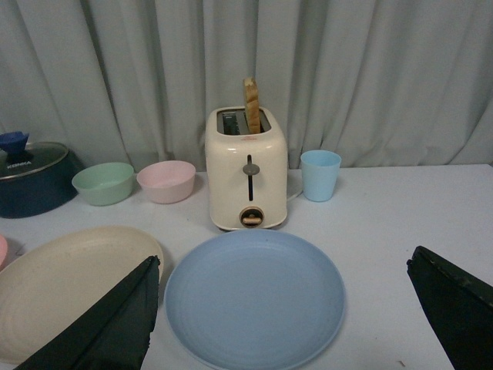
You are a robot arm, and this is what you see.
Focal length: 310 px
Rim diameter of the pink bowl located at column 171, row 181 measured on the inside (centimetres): 10.3
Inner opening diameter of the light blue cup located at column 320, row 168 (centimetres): 6.5
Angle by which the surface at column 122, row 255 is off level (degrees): 5
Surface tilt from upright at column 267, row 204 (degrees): 6
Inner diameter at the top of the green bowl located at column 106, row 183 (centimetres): 10.5
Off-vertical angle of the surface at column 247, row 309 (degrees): 89
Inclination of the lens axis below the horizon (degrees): 30
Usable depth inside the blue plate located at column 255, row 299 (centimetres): 2.0
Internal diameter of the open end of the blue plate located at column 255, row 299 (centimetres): 20.7
